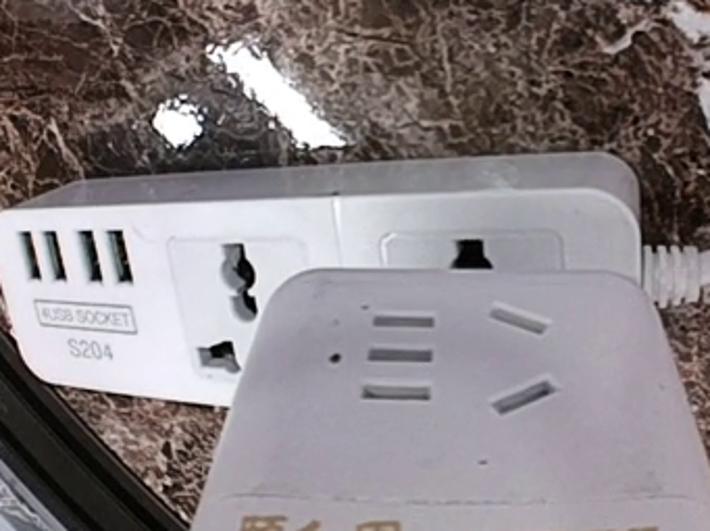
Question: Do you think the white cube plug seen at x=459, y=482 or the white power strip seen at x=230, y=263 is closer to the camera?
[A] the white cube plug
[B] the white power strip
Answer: [A]

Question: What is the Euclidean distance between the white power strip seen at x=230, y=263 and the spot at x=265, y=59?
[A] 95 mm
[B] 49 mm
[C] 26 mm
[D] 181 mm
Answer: [B]

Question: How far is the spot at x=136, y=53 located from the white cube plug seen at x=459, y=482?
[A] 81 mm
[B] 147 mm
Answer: [B]

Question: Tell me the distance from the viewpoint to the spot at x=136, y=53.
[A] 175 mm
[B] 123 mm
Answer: [A]

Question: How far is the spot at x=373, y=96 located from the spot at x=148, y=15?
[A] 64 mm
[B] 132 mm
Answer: [A]

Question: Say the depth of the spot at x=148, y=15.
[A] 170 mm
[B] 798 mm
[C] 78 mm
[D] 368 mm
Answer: [A]

